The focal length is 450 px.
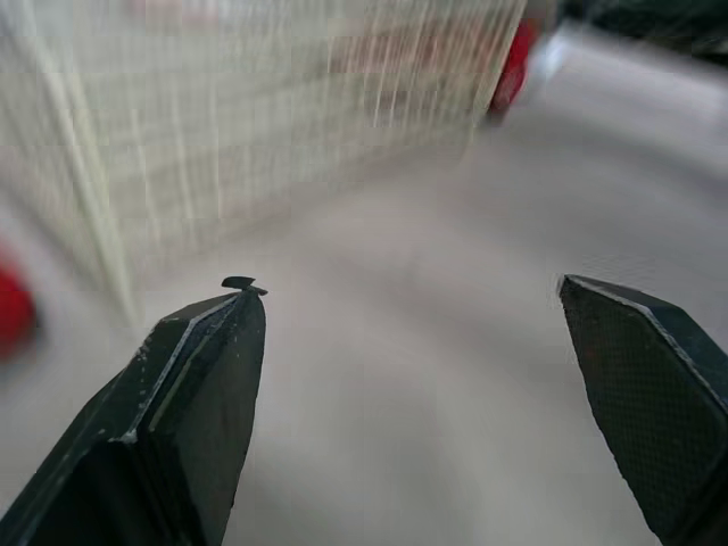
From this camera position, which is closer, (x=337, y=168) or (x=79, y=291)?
(x=79, y=291)

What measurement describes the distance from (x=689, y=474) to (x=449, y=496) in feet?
0.280

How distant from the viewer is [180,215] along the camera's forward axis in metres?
0.205

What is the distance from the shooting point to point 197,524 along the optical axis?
6.3cm

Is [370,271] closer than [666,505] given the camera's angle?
No

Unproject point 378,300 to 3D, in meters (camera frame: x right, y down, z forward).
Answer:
(0.004, 0.015, 0.199)

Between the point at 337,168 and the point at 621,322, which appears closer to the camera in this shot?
the point at 621,322

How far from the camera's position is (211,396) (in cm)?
6.6

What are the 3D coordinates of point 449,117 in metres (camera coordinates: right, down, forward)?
(0.059, -0.109, 0.328)

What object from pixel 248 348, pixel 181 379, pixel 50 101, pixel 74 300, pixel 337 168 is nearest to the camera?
pixel 181 379

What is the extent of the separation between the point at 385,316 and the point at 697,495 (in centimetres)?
13.7

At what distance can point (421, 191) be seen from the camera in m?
0.271

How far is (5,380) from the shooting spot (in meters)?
0.145

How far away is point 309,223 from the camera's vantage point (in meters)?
0.232

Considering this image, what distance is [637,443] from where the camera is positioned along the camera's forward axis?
0.073 meters

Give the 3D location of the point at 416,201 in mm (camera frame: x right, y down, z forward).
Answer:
(28, -38, 263)

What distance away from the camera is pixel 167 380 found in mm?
61

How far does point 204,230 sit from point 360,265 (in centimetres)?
7.5

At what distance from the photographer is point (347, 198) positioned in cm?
25.3

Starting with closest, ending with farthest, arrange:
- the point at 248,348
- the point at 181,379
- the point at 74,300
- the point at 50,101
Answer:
the point at 181,379 < the point at 248,348 < the point at 50,101 < the point at 74,300

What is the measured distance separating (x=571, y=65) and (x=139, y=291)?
52.4cm
